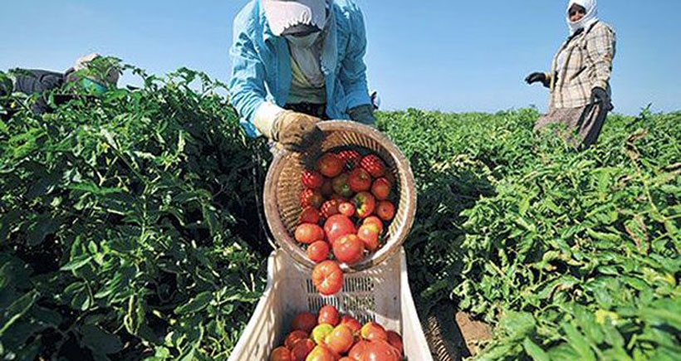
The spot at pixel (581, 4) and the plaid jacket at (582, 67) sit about 0.34m from each other.
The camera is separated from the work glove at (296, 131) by 1.38m.
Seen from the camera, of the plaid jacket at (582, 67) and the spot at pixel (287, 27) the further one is the plaid jacket at (582, 67).
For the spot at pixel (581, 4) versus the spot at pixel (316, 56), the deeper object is the spot at pixel (581, 4).
